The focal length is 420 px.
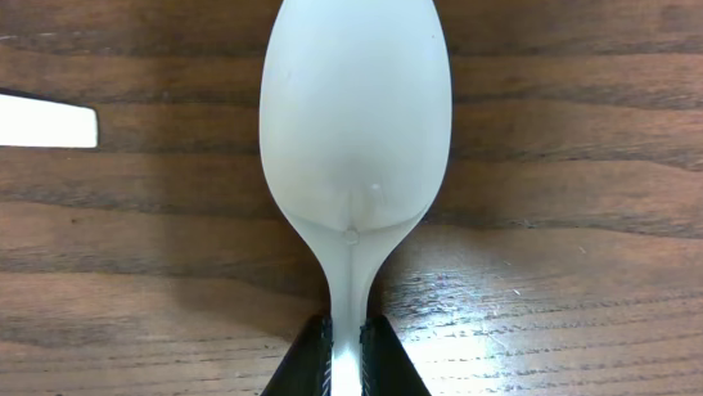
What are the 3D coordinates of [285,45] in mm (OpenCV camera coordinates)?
(-12, -29, 78)

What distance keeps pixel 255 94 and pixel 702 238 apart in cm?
9.9

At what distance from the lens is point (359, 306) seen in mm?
92

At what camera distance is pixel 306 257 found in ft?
0.302

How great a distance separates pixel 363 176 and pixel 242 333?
0.155 feet

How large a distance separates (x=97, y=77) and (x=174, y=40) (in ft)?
0.059

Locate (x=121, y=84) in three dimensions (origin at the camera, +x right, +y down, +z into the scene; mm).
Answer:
(-46, -23, 82)

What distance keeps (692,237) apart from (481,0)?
0.067 metres

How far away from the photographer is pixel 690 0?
7.7 cm

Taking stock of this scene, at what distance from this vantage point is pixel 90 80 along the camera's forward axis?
0.082 meters

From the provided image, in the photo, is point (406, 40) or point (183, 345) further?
point (183, 345)

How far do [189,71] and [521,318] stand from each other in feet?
0.292

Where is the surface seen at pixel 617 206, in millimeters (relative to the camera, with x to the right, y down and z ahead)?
(56, 2, 88)

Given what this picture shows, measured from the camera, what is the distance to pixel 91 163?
8.7cm

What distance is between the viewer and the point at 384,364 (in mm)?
68

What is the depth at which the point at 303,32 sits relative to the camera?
0.251 feet

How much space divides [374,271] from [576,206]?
0.146 feet

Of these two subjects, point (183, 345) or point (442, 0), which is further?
point (183, 345)

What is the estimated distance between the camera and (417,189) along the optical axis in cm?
8.5

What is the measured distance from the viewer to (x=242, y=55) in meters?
0.081
